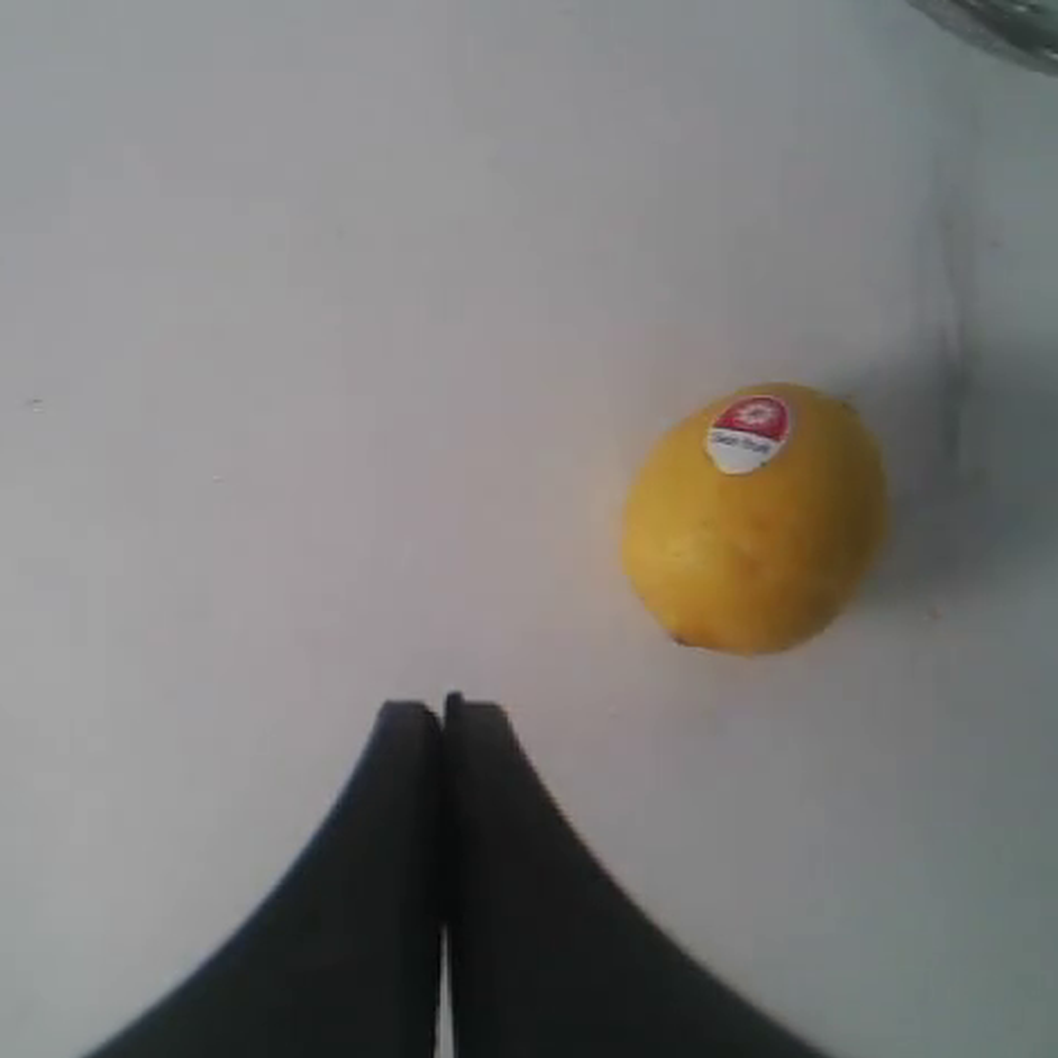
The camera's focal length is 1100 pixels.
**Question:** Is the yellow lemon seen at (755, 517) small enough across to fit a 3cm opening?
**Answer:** Nope

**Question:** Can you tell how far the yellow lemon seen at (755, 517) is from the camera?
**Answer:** Approx. 0.234m

